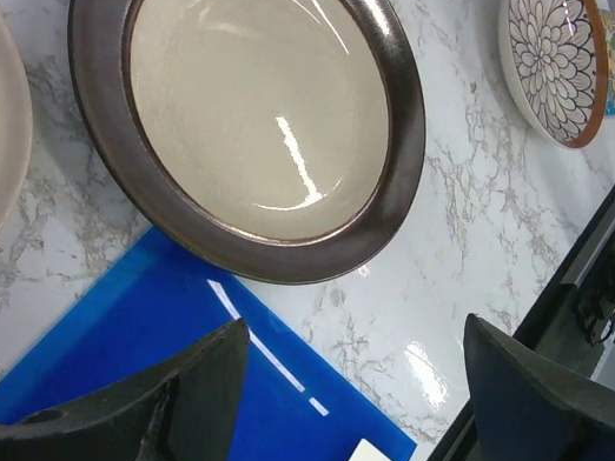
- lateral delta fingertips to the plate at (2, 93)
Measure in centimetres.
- Just about 15.5 cm left.
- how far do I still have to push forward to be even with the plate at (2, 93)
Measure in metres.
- The plate at (2, 93) is 0.107 m ahead.
